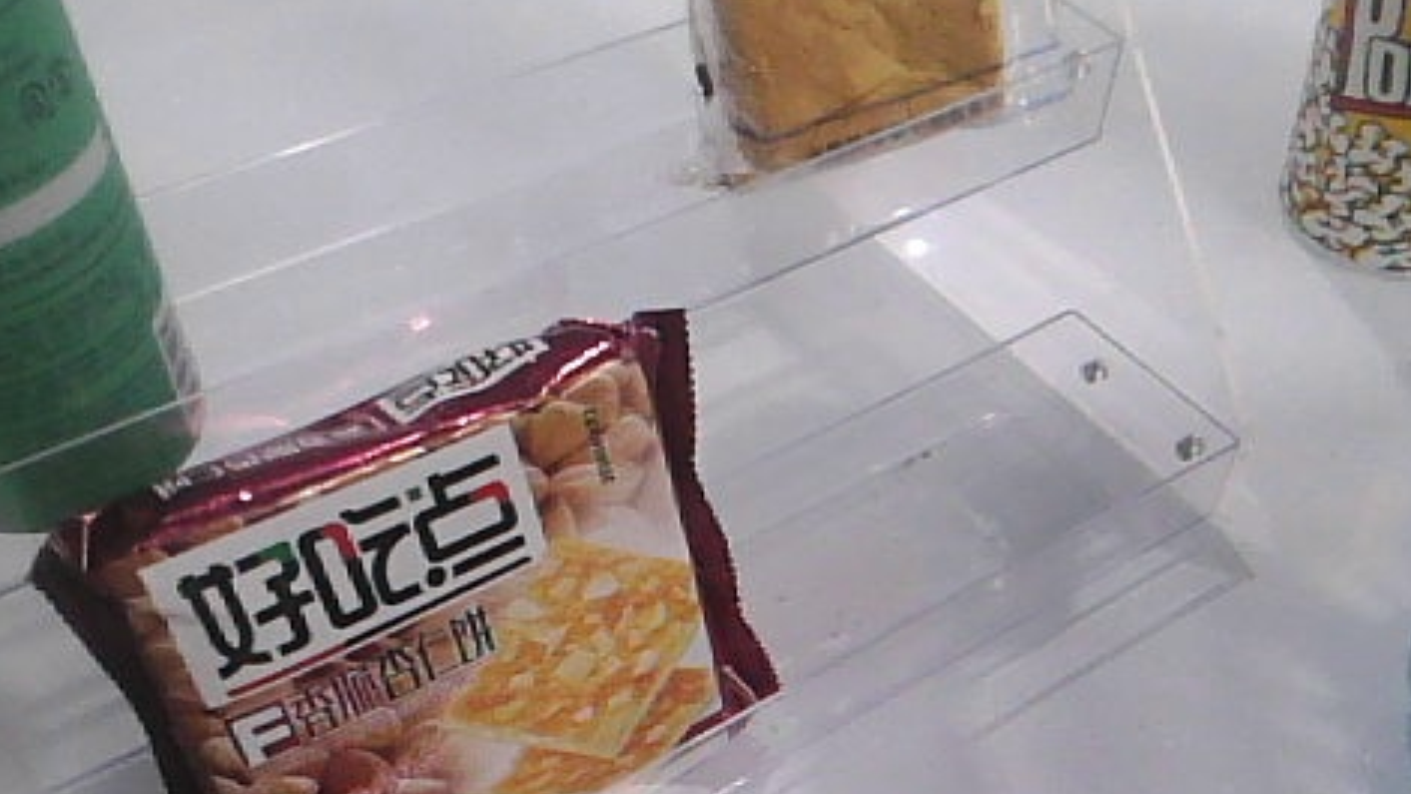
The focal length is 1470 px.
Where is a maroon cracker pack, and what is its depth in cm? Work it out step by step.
Location: (432, 615)
Opposite edges: (151, 736), (707, 505)
Size in pixels = √((707 - 151)² + (736 - 505)²) = 602 px
Actual size ≈ 13.5 cm
Depth = focal length · actual size / size in pixels = 1470 · 13.5 / 602 = 33.0 cm
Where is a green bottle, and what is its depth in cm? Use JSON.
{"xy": [7, 310], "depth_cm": 28.1}
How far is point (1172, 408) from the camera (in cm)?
51.4
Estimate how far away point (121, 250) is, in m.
0.297
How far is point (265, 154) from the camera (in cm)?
59.6
